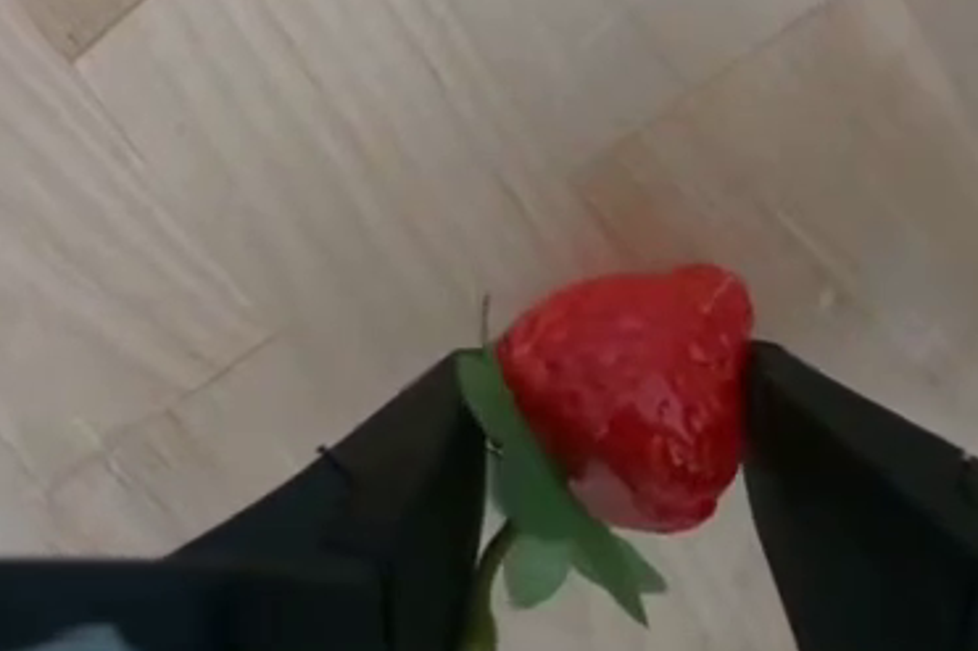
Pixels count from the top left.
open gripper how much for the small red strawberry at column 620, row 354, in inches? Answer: around 1.0 in
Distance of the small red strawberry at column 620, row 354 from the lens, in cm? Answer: around 9.6 cm
